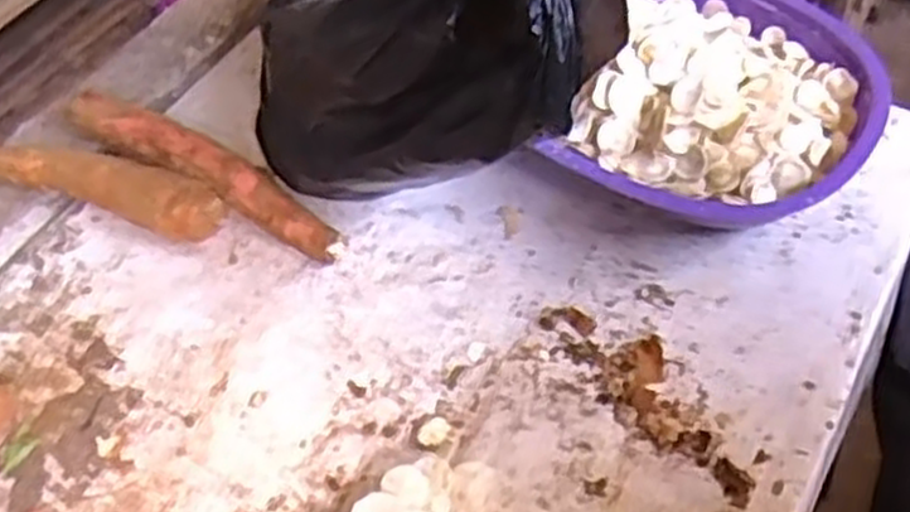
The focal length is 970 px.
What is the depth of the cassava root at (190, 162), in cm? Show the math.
Edges: (74, 99), (340, 243)
Actual size ≈ 21.9 cm
Size in pixels = sqrt((340 - 74)^2 + (243 - 99)^2) = 302 px
Depth = focal length * actual size / size in pixels = 970 * 21.9 / 302 = 70.3 cm
